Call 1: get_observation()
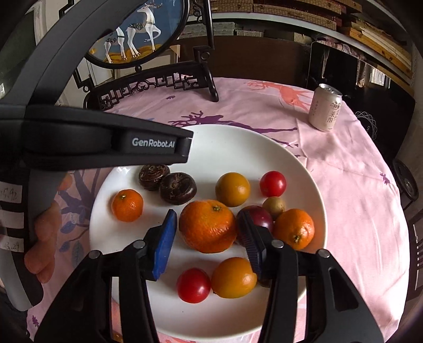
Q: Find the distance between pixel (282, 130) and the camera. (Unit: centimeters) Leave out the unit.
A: 27.0
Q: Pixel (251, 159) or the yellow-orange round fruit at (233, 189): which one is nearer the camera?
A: yellow-orange round fruit at (233, 189)
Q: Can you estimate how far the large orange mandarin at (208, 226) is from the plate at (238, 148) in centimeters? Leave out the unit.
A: 14.7
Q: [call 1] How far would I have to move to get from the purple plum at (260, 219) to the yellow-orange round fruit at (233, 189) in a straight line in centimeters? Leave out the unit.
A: 4.2
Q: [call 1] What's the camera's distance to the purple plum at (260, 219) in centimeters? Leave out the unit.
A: 13.0
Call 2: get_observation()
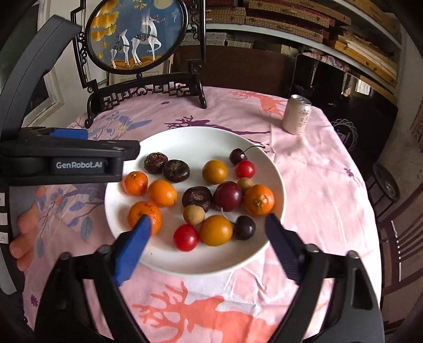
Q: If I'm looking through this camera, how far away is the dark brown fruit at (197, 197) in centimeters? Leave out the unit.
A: 20.7
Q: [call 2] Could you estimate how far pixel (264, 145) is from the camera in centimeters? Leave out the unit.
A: 32.2
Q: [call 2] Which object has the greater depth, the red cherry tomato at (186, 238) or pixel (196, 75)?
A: pixel (196, 75)
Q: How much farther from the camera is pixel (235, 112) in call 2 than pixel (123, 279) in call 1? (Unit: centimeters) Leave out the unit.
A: 37.2
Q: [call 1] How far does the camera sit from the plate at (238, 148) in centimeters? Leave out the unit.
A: 22.3
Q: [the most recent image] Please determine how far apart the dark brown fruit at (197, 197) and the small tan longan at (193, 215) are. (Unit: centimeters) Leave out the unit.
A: 3.3
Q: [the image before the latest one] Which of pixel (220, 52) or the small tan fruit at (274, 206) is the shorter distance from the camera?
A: small tan fruit at (274, 206)
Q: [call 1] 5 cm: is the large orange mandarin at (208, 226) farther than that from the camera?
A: yes
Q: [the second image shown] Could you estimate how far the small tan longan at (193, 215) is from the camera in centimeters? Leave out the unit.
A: 17.8
